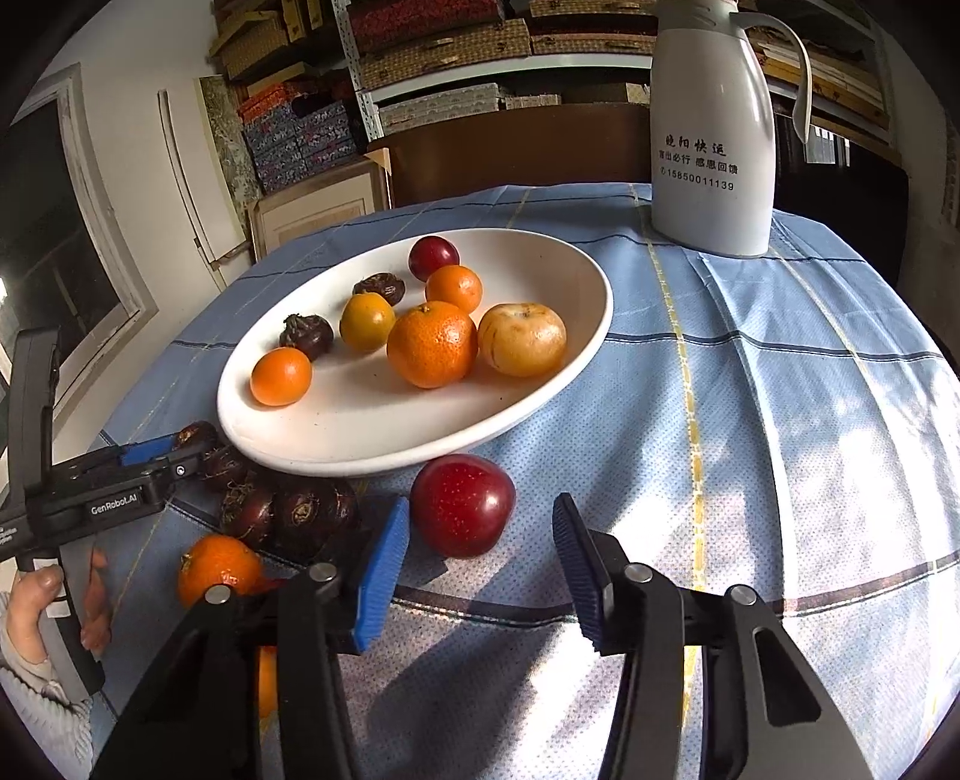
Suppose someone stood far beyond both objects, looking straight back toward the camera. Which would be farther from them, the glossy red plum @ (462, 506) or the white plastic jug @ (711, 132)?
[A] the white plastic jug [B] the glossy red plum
B
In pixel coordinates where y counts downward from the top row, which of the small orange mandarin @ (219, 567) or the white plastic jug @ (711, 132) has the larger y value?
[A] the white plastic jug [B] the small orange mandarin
B
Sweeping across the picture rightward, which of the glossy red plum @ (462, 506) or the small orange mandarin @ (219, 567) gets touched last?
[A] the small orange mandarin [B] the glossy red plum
B
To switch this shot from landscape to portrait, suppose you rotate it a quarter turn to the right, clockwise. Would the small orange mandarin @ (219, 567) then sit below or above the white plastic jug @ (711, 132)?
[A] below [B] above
B
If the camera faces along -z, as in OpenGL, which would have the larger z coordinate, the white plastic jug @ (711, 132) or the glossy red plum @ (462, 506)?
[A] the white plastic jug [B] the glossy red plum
B
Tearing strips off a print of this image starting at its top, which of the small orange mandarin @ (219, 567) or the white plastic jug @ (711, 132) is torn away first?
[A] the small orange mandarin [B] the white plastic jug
B
